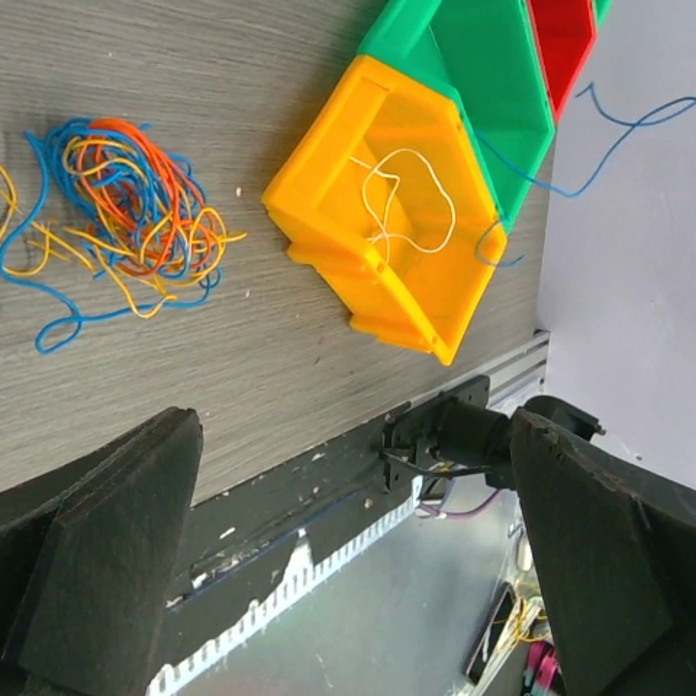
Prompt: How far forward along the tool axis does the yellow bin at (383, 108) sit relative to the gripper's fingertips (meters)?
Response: Roughly 0.273 m.

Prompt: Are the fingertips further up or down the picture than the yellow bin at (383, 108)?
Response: Down.

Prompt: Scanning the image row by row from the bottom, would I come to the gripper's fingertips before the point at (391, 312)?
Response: Yes.

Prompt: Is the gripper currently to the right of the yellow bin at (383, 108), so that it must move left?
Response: No.

